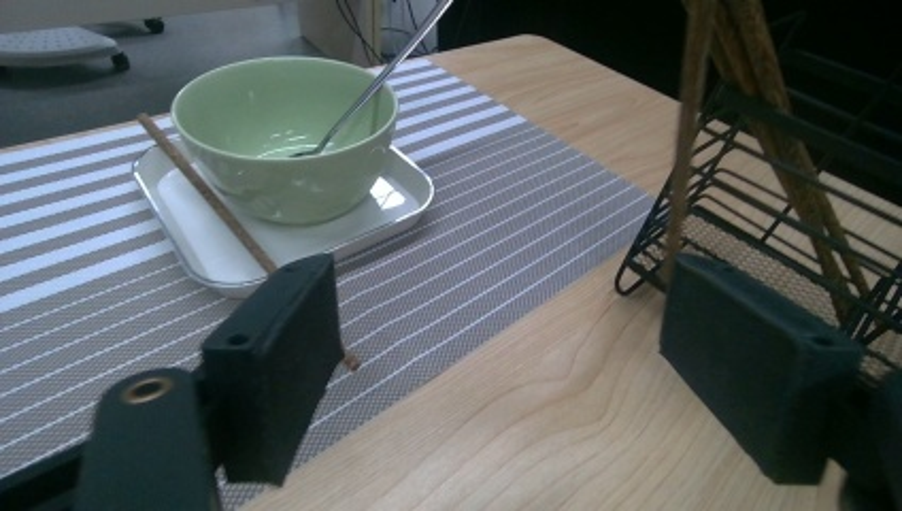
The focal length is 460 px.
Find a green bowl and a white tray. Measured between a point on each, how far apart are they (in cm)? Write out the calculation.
Green bowl: at (258, 109), depth ≈ 29.6 cm
White tray: at (220, 265), depth ≈ 25.4 cm
Gap across the image ≈ 9.9 cm
Depth gap = 29.6 - 25.4 = 4.2 cm
Distance = √(gap across the image² + depth gap²) = √(9.9² + 4.2²) = 10.8 cm
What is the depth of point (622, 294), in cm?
27.2
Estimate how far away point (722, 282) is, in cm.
8.4
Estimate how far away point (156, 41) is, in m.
1.744
